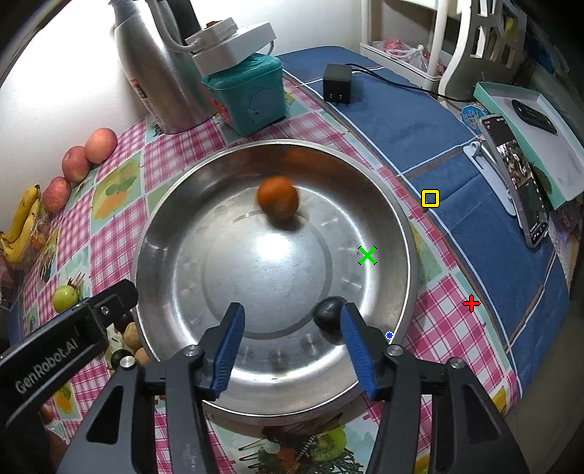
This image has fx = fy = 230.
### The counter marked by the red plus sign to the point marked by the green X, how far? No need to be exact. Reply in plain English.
The point marked by the green X lies at a distance from the counter marked by the red plus sign of about 109 mm.

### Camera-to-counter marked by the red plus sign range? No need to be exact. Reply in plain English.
The z-distance from the camera to the counter marked by the red plus sign is 146 mm.

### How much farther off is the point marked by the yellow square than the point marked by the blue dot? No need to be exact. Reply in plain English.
In this image, the point marked by the yellow square is behind the point marked by the blue dot by roughly 62 mm.

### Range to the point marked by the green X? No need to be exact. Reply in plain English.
The point marked by the green X is at a depth of 175 mm.

